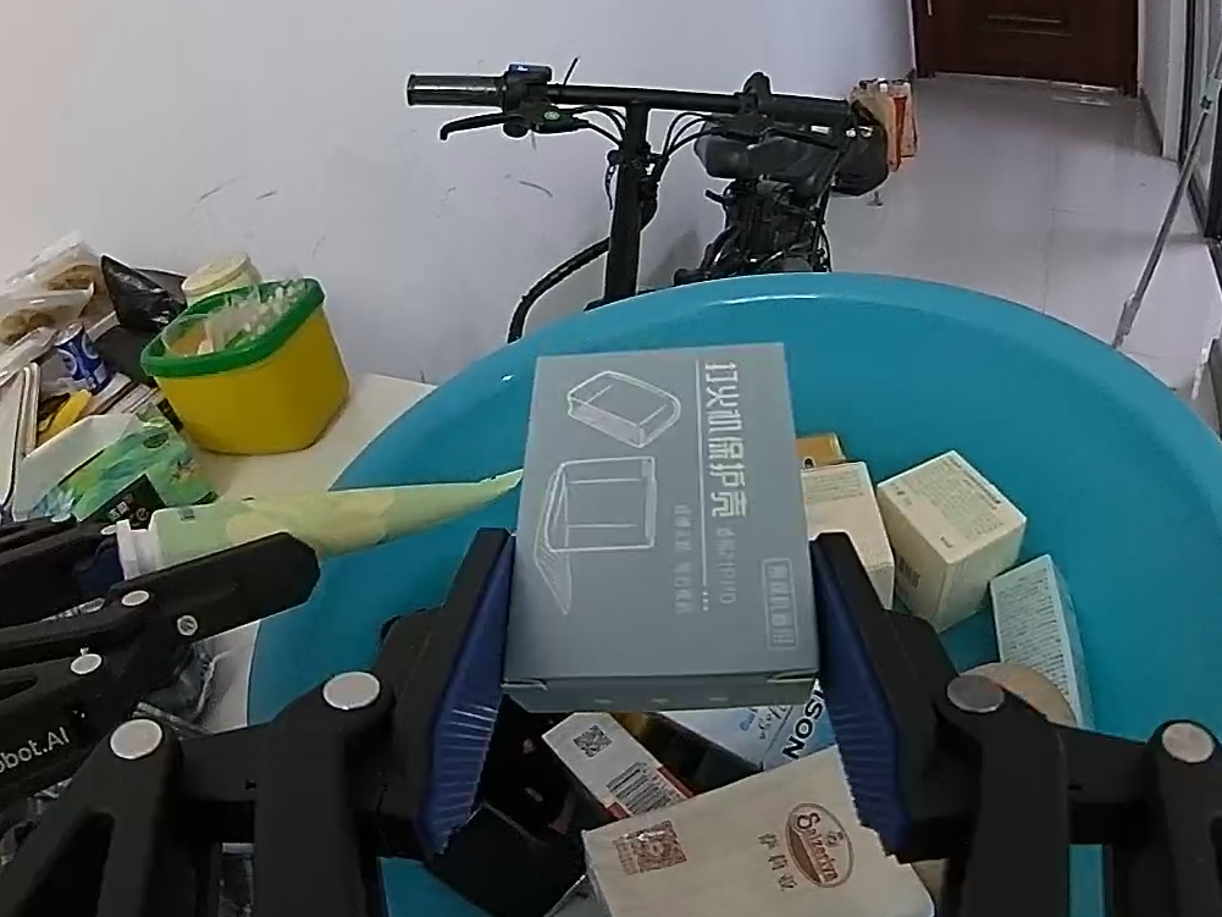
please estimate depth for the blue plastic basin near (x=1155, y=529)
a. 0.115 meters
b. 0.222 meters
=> b
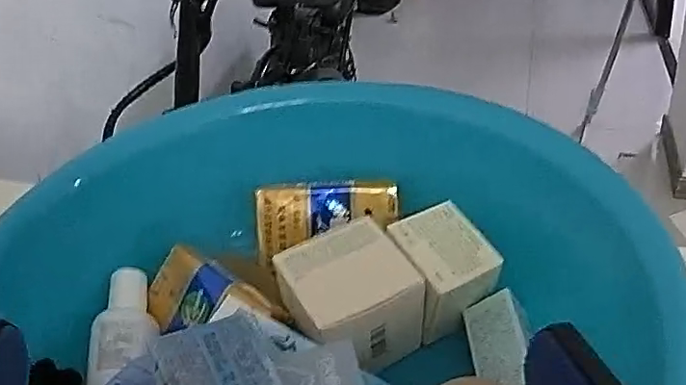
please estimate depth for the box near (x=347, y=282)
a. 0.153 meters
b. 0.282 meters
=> b
